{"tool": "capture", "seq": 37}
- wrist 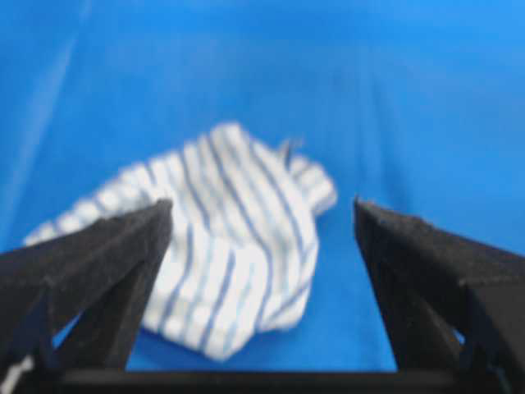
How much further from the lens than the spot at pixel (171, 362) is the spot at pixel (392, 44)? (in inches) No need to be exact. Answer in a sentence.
How much farther the spot at pixel (392, 44) is than the spot at pixel (171, 362) from the camera: 7 in.
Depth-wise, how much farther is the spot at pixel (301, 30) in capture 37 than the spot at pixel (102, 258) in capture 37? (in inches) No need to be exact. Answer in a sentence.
Relative to the camera, the spot at pixel (301, 30) in capture 37 is deeper than the spot at pixel (102, 258) in capture 37 by 16 in.
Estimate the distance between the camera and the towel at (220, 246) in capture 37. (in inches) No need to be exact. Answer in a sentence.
Along the camera's viewing axis, the towel at (220, 246) in capture 37 is 13 in out.
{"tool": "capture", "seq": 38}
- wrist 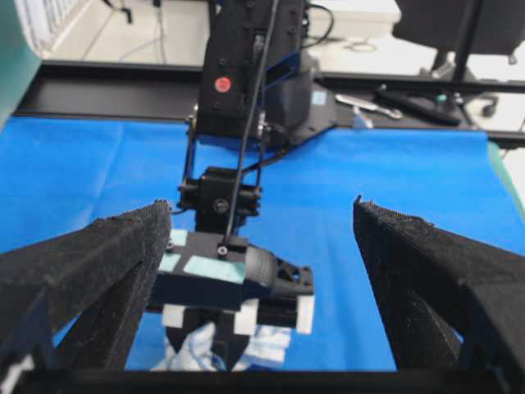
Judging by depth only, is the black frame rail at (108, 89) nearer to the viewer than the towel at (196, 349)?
no
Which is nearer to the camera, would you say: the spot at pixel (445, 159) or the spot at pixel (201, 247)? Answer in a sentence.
In the comparison between the spot at pixel (445, 159) and the spot at pixel (201, 247), the closer to the camera is the spot at pixel (201, 247).
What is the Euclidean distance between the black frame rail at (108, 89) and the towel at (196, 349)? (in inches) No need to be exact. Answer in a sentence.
Measured point to point, the black frame rail at (108, 89) and the towel at (196, 349) are 25 in apart.
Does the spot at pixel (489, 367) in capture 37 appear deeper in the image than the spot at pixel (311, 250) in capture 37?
no
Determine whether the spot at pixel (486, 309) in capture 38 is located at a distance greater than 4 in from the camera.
no
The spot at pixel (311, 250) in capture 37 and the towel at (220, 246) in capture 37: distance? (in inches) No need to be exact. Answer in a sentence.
The vector from the spot at pixel (311, 250) in capture 37 to the towel at (220, 246) in capture 37 has a length of 2 in.
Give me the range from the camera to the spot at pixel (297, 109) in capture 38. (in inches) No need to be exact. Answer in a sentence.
The camera is separated from the spot at pixel (297, 109) in capture 38 by 29 in.
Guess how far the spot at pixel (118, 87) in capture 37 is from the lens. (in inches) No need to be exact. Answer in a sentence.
The distance between the lens and the spot at pixel (118, 87) in capture 37 is 18 in.
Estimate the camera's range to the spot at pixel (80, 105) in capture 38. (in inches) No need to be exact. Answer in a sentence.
The camera is separated from the spot at pixel (80, 105) in capture 38 by 33 in.
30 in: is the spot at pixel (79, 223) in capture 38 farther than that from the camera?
no
